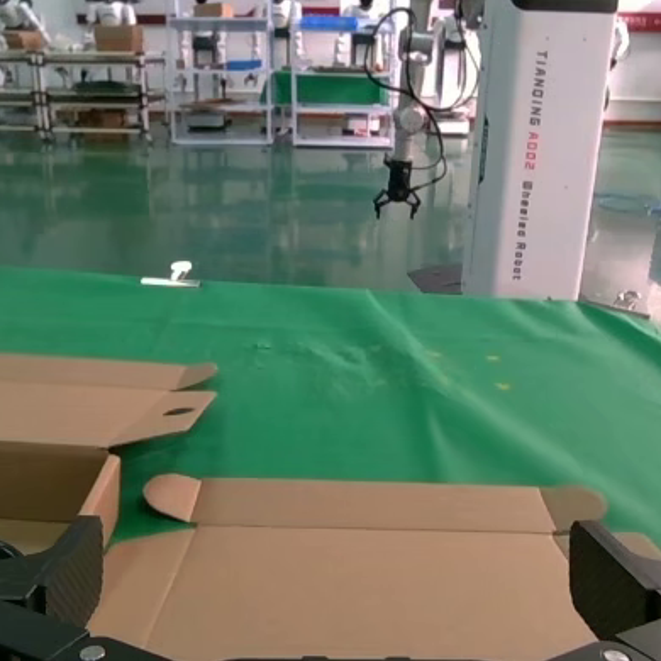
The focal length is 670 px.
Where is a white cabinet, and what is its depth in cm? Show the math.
Position in the image: (541, 127)
Edges: (476, 123), (601, 133)
Span in pixels = √((601 - 476)² + (133 - 123)²) = 125 px
Real span ≈ 29.4 cm
Depth = focal length × real span / span in pixels = 670 × 29.4 / 125 = 157.6 cm
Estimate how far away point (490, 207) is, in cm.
166.1
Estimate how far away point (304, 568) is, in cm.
39.1
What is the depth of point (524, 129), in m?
1.561
